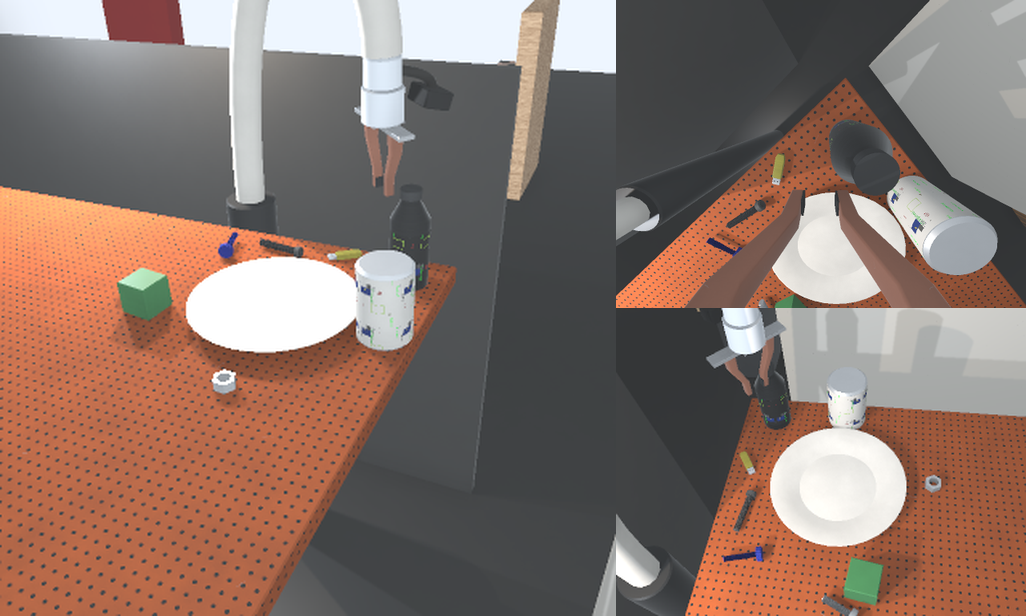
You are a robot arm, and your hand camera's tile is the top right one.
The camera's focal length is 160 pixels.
the bolt at [757, 207] separation from fingertips:
183 mm
lateral correction for the plate:
Right
move to the can in tool frame:
Right by 121 mm / down by 49 mm / forward by 23 mm
required lateral move for the plug:
Left
Camera frame vertical offset sign from the gripper's centerline for the plate:
Down
